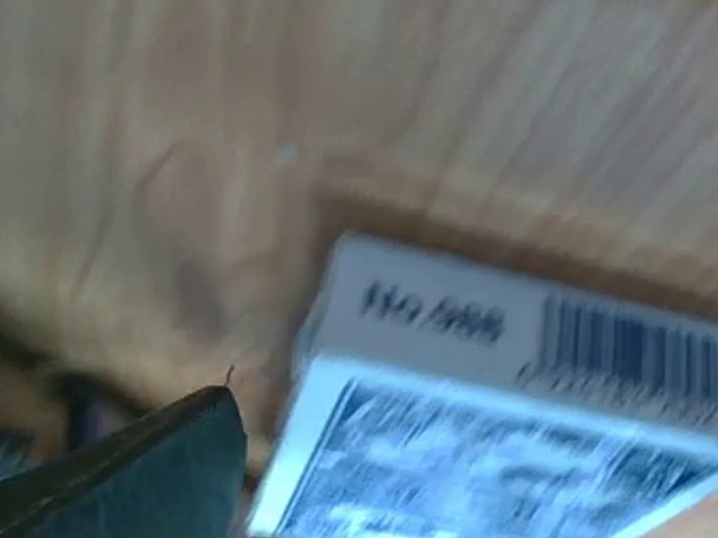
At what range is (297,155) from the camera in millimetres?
110

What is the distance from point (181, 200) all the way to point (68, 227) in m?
0.020

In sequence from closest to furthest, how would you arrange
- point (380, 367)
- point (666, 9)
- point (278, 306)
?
point (666, 9), point (380, 367), point (278, 306)

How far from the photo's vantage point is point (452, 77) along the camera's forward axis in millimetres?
93

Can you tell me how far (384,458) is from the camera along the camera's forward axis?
0.455ft

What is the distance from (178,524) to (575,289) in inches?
2.41

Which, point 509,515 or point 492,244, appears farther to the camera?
point 509,515

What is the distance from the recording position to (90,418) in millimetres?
172

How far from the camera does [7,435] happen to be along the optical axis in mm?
157

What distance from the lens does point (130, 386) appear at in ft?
0.600

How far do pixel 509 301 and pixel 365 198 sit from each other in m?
0.023

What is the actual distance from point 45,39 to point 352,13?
0.109 feet

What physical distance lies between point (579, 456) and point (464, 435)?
0.017 meters

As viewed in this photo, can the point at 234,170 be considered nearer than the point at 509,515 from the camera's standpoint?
Yes

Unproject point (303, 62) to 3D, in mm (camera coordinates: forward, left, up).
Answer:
(96, 5, 21)

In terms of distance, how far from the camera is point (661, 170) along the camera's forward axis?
3.88 inches

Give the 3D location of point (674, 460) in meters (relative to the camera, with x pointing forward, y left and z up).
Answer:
(0.122, -0.044, -0.027)

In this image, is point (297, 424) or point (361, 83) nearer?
point (361, 83)

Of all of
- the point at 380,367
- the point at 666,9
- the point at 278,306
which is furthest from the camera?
the point at 278,306

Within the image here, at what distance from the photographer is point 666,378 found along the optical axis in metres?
0.118

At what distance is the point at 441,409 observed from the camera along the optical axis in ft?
0.393

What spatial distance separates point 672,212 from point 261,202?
51 millimetres

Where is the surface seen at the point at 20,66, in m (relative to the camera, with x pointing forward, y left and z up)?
(0.105, 0.035, 0.022)
